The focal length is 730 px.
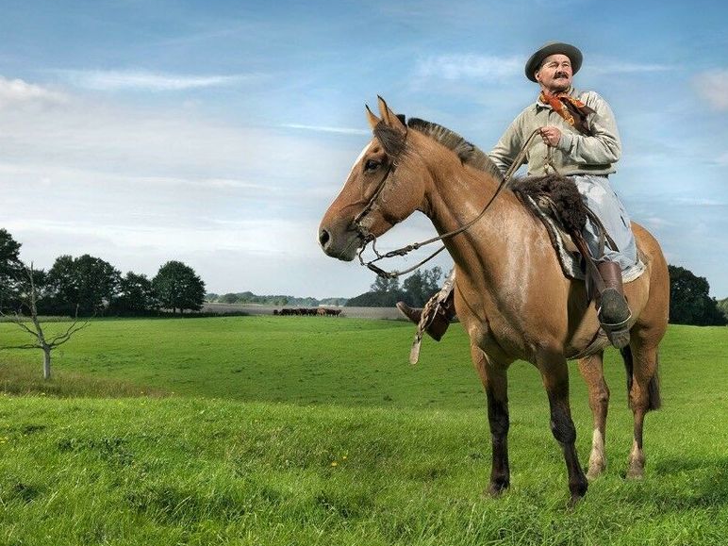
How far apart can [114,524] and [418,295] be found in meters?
2.97

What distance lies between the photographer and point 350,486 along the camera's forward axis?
6.04 m

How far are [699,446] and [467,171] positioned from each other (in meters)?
5.40

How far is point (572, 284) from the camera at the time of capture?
215 inches

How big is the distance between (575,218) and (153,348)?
8214 millimetres

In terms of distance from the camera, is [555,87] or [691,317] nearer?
[555,87]

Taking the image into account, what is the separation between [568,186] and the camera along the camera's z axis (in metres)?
5.54

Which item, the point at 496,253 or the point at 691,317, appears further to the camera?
the point at 691,317

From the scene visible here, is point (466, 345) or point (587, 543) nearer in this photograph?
point (587, 543)

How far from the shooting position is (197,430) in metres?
7.95

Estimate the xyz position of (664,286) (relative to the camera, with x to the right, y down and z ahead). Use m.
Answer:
(2.97, 0.13, 7.25)

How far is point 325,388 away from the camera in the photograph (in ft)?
39.9

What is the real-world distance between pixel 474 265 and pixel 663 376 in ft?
24.6

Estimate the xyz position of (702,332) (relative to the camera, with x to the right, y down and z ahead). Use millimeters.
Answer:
(5331, 937, 11577)

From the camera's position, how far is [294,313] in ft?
39.8

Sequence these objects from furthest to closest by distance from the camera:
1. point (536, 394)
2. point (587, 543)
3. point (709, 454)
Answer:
point (536, 394)
point (709, 454)
point (587, 543)

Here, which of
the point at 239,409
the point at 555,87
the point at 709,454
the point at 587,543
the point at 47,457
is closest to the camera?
the point at 587,543

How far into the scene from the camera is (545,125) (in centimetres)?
542

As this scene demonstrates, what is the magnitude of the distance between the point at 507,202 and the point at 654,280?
2.62 meters

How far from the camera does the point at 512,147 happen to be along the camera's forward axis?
5.94 metres

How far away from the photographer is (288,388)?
12.0 meters

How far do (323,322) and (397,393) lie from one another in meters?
2.23

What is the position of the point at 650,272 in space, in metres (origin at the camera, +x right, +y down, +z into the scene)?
(2.70, -0.01, 6.93)
